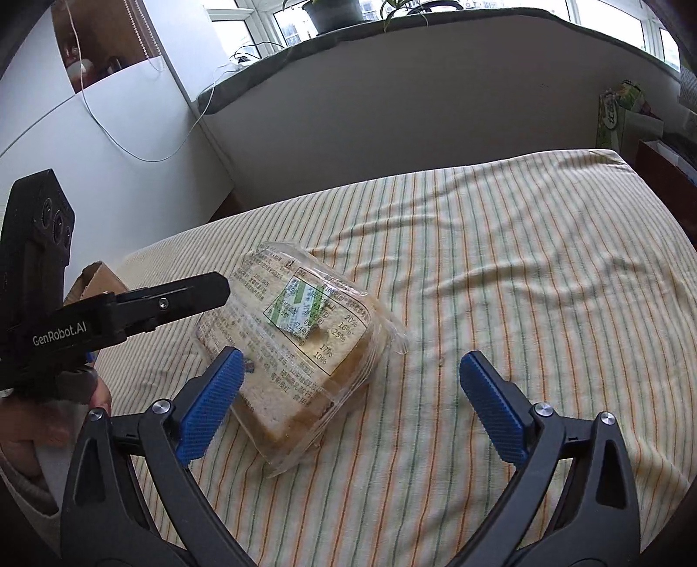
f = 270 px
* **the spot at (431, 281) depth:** 15.6 centimetres.
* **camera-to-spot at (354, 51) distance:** 42.8 centimetres.
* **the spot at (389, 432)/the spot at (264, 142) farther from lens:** The spot at (264, 142).
